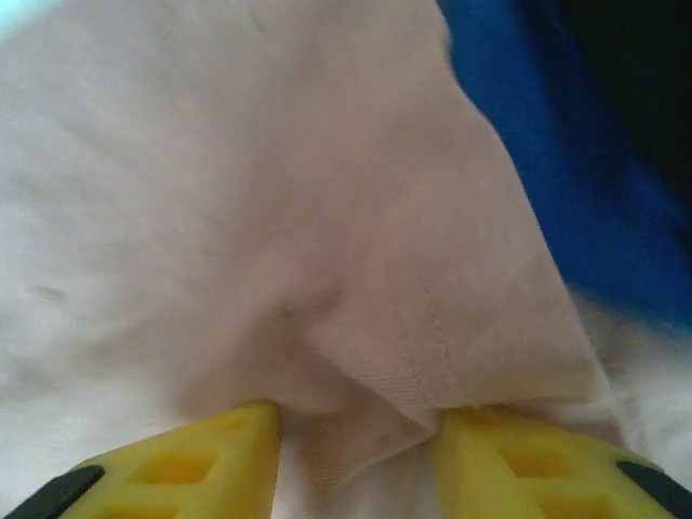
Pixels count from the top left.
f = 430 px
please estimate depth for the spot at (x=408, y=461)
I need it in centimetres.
Approximately 9.2 cm.
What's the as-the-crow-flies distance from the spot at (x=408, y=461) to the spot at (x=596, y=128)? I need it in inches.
They're about 2.9 in apart.
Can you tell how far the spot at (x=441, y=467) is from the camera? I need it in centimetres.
Looks like 8.6 cm.
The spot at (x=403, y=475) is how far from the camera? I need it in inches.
3.6 in.
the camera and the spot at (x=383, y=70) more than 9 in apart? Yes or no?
no
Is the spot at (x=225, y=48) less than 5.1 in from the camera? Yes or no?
yes
